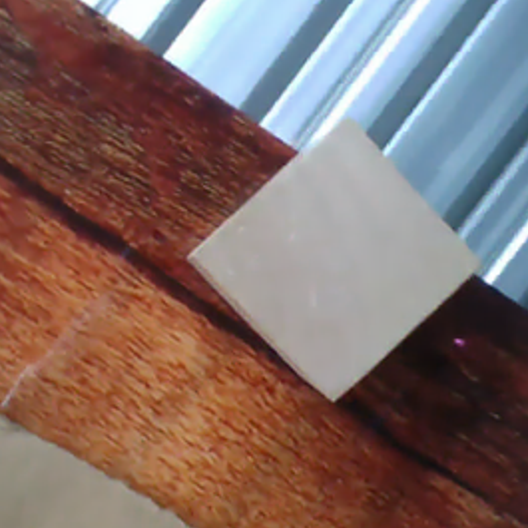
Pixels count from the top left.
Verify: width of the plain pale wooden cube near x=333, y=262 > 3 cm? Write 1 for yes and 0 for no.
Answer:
1
